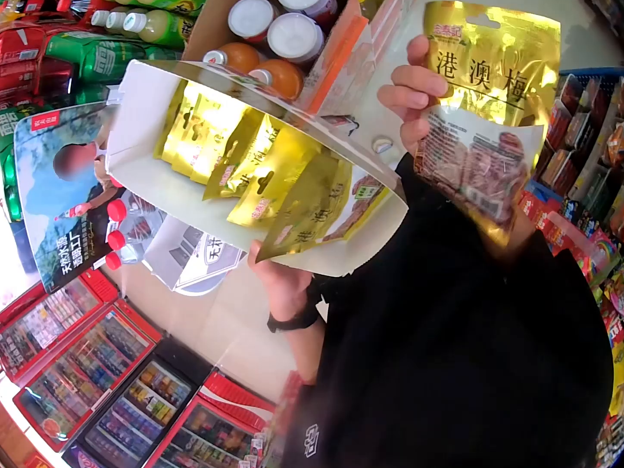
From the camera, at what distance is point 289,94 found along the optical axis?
36.7 centimetres

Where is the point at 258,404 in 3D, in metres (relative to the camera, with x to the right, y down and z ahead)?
(-0.535, 1.888, 2.439)

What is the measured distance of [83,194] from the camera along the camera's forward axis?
26.4 centimetres

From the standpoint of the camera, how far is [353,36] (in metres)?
0.456

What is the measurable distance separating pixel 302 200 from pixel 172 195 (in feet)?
0.429

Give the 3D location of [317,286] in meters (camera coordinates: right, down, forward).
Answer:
(0.008, 0.070, 0.347)

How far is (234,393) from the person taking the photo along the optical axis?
2.421 meters

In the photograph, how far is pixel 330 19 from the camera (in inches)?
13.21

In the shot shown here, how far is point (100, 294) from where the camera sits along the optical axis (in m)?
2.360

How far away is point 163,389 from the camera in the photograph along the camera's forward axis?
214.9cm

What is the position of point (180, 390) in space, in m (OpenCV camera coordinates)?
(-1.346, 1.702, 2.202)

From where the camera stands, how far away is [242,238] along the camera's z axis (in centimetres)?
24.5

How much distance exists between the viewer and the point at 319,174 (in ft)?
0.600
